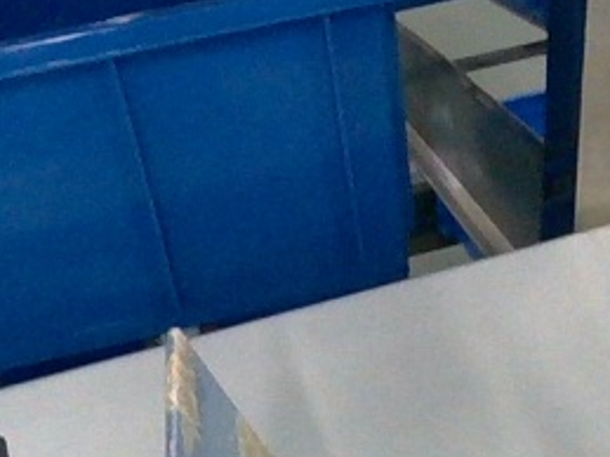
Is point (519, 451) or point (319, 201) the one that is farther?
point (319, 201)

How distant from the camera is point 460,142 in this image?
0.663 meters

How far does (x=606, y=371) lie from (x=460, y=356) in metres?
0.058

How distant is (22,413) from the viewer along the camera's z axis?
1.313 ft

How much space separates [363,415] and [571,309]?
102 mm

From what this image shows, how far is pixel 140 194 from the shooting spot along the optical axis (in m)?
0.467

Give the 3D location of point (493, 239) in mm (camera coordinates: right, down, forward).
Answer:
(122, 7, 614)

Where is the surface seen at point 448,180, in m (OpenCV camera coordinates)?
(0.105, -0.036, 0.696)

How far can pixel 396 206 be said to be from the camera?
498 millimetres

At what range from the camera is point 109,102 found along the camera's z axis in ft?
1.444

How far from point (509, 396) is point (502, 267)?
0.240ft

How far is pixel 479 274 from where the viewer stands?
1.392ft

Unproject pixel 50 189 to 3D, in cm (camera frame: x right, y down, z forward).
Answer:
(-12.2, -1.9, 45.7)

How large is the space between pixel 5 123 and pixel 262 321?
149 millimetres

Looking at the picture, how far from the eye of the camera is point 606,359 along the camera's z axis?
381mm

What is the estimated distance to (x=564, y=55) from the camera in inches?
16.11

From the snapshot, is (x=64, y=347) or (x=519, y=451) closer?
(x=519, y=451)

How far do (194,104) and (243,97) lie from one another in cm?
2.4

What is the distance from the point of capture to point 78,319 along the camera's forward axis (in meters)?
0.492
